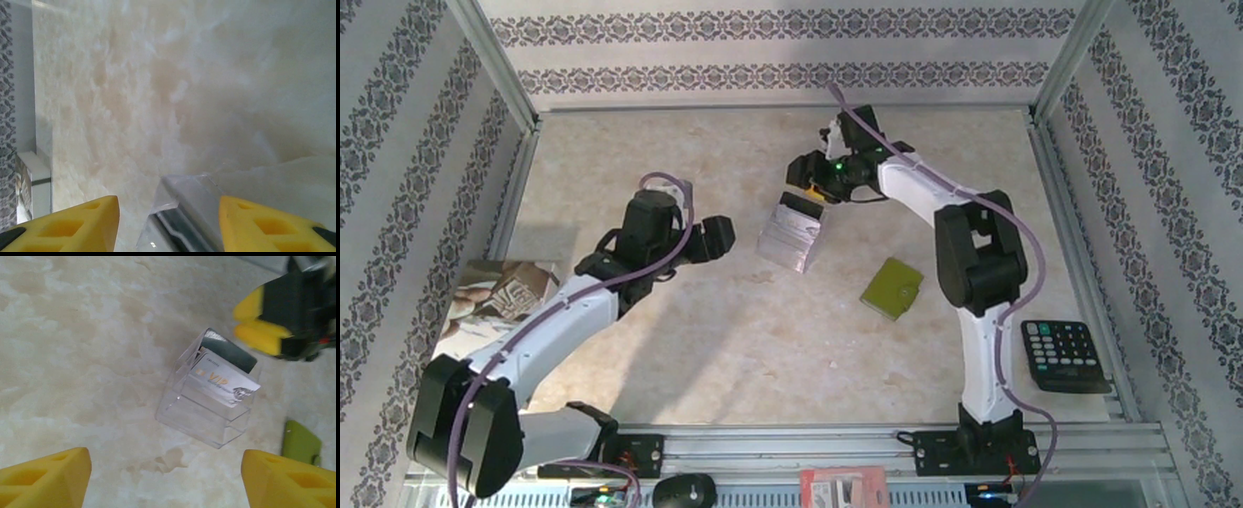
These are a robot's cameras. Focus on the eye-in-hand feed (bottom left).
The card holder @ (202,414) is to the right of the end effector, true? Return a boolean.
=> True
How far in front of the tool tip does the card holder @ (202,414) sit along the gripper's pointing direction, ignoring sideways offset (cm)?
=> 17.9 cm.
